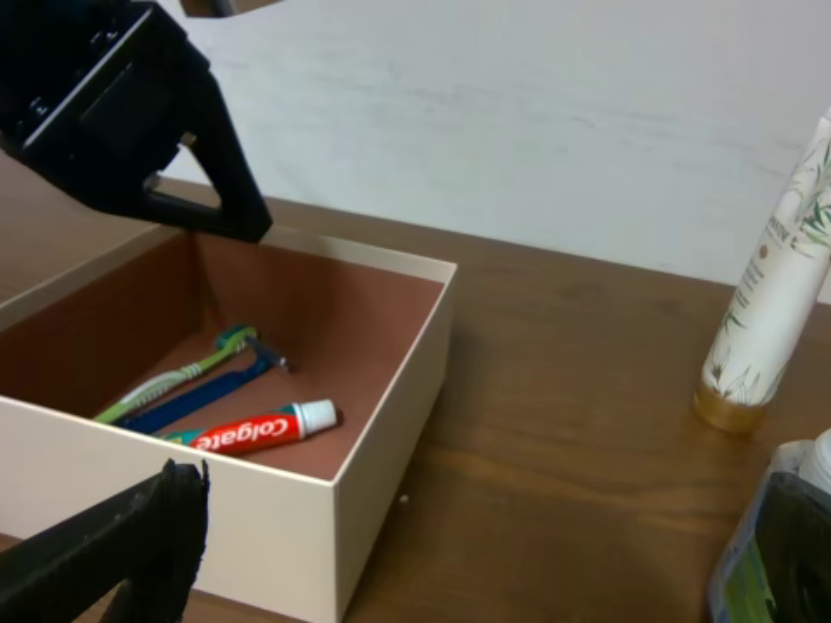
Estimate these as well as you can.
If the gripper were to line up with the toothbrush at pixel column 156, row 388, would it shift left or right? Left.
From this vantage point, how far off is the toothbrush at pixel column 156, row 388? 13.2 inches.
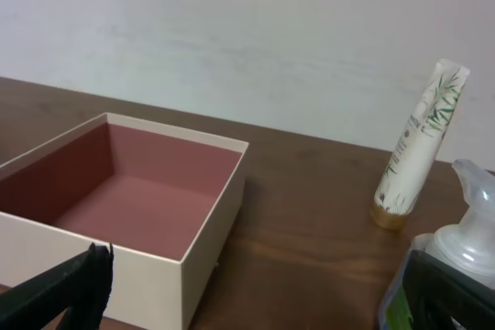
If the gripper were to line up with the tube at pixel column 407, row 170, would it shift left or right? Right.
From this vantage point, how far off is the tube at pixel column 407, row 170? 13.2 inches.
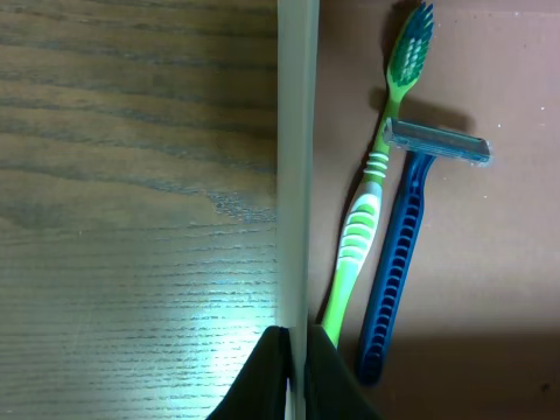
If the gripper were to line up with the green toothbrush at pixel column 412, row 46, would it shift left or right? Right.
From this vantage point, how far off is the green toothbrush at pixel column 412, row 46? 5.6 inches.
